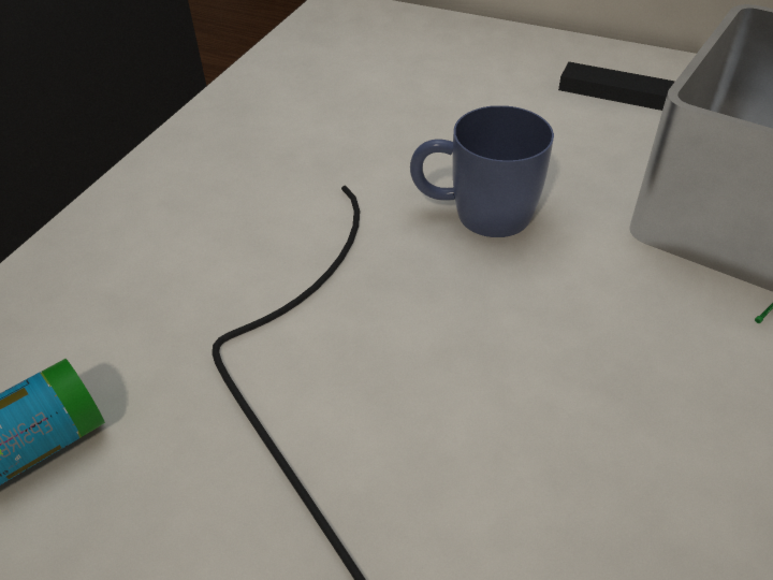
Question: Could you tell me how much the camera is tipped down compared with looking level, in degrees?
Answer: 46

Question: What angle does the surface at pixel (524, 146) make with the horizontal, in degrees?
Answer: 87

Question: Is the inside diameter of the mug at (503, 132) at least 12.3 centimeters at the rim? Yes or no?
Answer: no

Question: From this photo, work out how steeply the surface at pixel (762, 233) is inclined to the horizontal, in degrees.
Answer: 90

